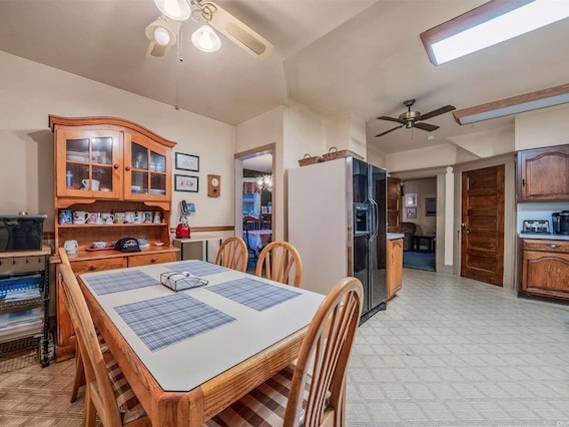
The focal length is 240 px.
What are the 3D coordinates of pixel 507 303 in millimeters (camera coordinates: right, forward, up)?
(2841, 3227, -1149)

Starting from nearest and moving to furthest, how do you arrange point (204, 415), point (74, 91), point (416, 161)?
point (204, 415) < point (74, 91) < point (416, 161)

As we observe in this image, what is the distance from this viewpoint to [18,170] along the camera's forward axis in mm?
1930

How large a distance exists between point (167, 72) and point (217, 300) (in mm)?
2276

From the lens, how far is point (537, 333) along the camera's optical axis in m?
2.40

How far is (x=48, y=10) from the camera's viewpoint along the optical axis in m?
1.55

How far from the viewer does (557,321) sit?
2695mm

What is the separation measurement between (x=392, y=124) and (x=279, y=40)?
2535 mm

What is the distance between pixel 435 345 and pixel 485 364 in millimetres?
332

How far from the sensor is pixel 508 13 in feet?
5.82

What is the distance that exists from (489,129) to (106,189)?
17.9 feet

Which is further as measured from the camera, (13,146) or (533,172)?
(533,172)

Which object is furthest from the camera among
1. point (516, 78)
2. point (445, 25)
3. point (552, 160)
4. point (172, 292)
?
point (552, 160)

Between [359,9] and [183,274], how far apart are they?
2.07 meters

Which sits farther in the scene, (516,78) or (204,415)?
(516,78)

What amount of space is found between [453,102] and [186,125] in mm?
3369

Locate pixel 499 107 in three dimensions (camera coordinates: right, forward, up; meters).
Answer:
(2.68, 3.16, 1.33)

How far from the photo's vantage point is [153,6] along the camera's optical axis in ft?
5.17

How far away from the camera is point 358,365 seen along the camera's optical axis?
186 centimetres

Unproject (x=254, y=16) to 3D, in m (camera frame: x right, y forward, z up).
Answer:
(-0.22, 1.69, 1.40)

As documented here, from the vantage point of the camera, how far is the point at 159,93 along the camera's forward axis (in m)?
2.59

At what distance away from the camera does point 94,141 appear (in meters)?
2.06

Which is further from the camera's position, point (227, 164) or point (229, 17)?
point (227, 164)
